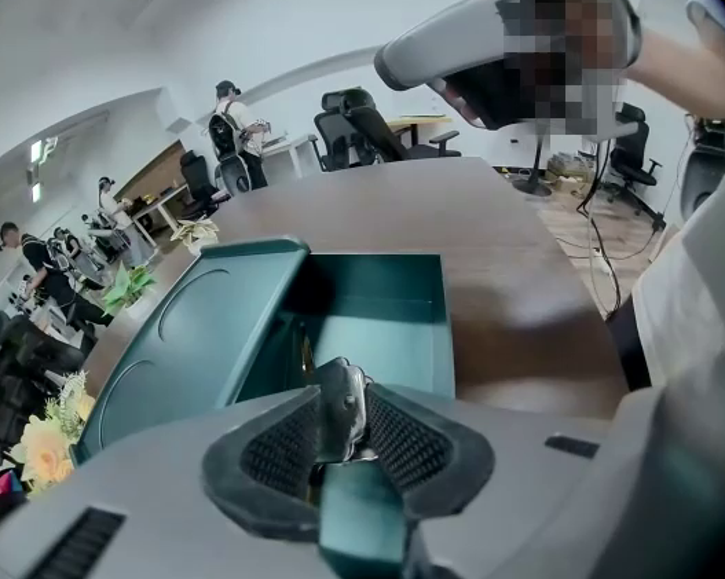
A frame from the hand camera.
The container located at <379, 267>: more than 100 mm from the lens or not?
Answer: yes
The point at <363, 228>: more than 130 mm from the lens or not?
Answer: yes
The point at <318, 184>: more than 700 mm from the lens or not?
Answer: no
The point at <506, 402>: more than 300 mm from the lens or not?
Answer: no
